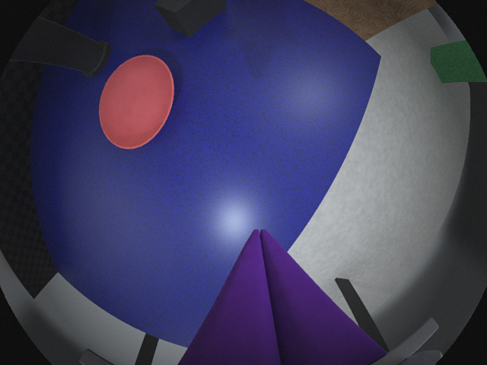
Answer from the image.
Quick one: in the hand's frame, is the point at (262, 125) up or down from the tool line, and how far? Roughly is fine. 8 cm up
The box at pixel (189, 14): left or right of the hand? left
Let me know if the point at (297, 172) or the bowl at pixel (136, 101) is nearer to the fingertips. the point at (297, 172)
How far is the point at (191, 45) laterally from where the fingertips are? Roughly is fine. 10 cm left
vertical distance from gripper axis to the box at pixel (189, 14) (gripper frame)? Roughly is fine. 27 cm up
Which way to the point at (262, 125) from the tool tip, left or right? right
